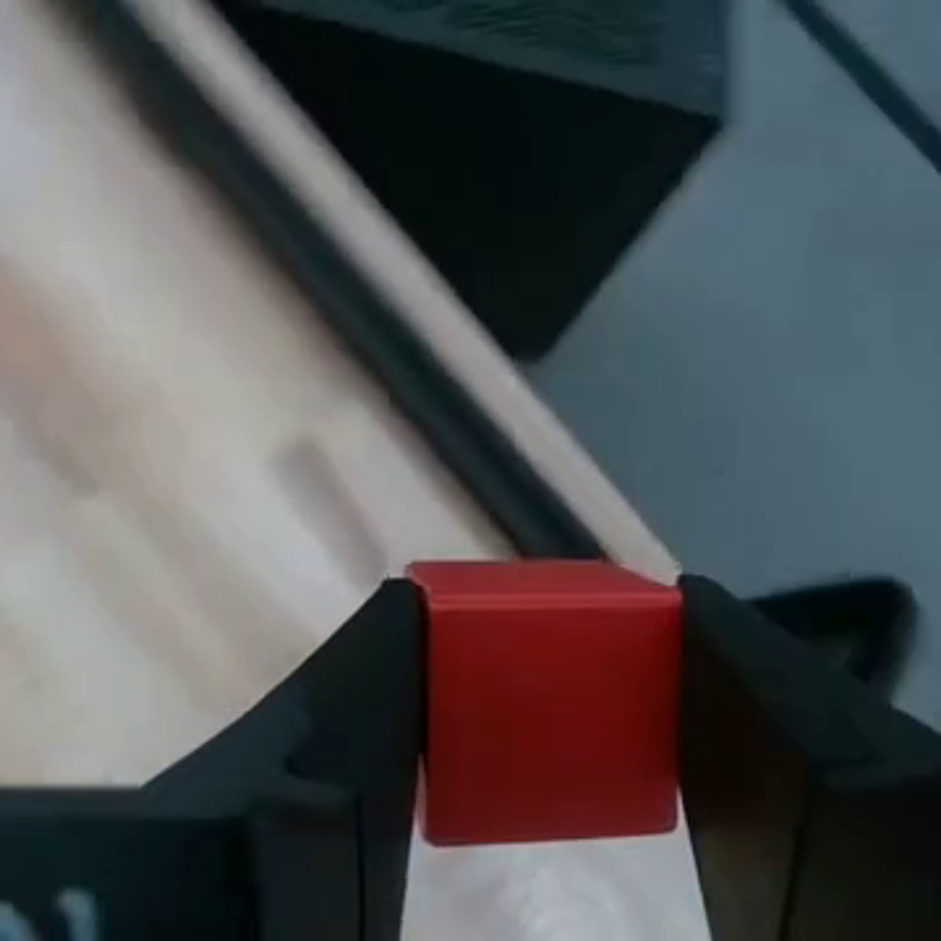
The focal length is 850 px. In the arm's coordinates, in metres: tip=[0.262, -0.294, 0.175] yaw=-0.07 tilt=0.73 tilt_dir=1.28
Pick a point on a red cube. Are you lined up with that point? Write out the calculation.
Red cube: at (550, 699)
Spot straight below the gripper: (525, 619)
Offset right in the picture ≈ -0.001 m
Offset up in the picture ≈ -0.011 m
Picture right, in the arm's axes = (cos(yaw), sin(yaw)) = (cos(-0.07), sin(-0.07)) = (0.998, -0.070)
Picture up, in the arm's axes = (-sin(yaw), cos(yaw)) = (0.070, 0.998)
Move = offset right · picture right + offset up · picture up = -0.001 · (0.998, -0.070) + (-0.011) · (0.070, 0.998) = (-0.002, -0.011) m
Target = tip + move = (0.262, -0.294) + (-0.002, -0.011) = (0.260, -0.305) m
Length of the move = √((-0.002)² + (-0.011)²) = 0.011 m
Lined up (within 0.02 m)? 0.011 < 0.02, so yes
